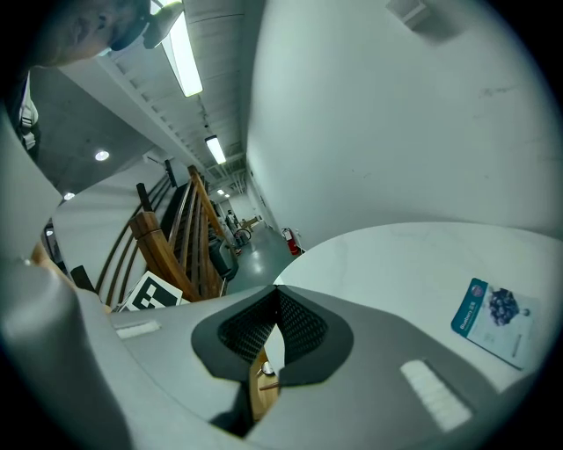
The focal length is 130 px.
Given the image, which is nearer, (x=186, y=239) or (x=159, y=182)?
(x=186, y=239)

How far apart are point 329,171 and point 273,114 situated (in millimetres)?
730

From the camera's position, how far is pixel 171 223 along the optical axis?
258.9 cm

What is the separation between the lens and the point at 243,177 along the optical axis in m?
3.733

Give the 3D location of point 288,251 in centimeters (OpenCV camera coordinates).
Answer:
(17.8, 53.1, 227.6)

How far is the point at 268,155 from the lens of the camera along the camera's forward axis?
149.9 centimetres

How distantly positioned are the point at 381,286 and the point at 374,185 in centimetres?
42.1

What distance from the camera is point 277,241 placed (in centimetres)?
296.8

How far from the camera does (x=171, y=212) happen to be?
287.3 centimetres

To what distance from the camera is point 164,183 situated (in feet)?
10.468

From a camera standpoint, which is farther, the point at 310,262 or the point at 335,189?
the point at 335,189

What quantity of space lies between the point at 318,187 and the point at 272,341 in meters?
0.874

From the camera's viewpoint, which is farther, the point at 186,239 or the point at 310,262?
the point at 186,239

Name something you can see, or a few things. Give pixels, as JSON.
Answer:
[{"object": "card", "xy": [493, 321]}]

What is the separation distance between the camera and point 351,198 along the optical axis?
0.635 metres

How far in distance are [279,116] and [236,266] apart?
2.360 metres

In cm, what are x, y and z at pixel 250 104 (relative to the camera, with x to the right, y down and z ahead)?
(-33.1, -136.8, 123.3)

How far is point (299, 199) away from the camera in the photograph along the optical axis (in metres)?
1.285
